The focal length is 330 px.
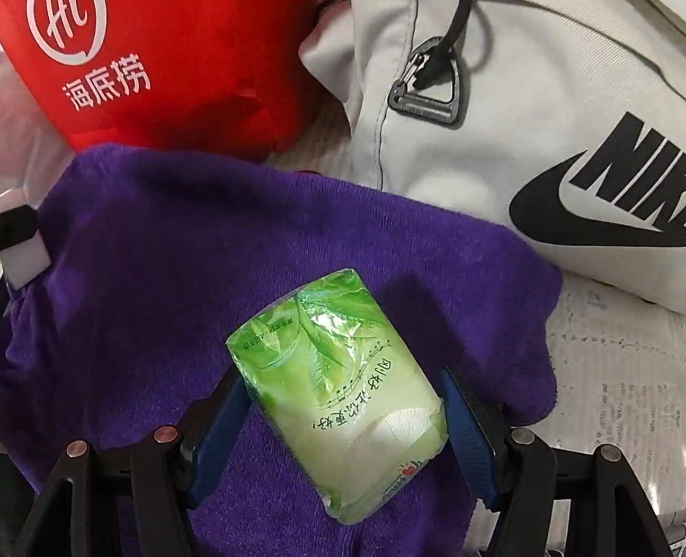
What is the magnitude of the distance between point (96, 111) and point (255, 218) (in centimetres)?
15.9

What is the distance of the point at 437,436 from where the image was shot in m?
0.090

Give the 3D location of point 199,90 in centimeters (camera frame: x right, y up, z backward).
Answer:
(-8.0, 10.5, -14.7)

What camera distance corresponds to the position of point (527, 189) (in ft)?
0.392

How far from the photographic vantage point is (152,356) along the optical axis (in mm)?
149

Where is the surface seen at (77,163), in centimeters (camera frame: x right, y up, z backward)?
(-22.2, 9.8, -19.2)

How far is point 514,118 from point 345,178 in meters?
0.117

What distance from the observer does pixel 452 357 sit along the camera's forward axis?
12.2cm

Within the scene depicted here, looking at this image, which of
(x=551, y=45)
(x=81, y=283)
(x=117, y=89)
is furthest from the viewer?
(x=81, y=283)

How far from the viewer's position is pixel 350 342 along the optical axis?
0.102 m

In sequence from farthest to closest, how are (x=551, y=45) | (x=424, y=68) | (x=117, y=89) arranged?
1. (x=117, y=89)
2. (x=424, y=68)
3. (x=551, y=45)

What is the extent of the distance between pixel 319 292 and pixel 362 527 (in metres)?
0.098

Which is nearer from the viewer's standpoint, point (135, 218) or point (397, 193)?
point (397, 193)

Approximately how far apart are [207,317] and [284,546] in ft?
0.385

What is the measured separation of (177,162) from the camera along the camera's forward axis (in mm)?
173

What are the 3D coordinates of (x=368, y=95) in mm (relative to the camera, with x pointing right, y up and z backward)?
(12, 85, -135)

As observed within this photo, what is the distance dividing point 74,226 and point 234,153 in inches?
6.03

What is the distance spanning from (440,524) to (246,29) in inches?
8.95

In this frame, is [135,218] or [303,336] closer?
[303,336]

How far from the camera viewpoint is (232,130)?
6.83 inches

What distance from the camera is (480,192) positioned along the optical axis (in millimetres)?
131

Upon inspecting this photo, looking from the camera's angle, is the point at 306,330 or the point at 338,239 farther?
the point at 338,239

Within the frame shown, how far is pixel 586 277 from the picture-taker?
0.155m
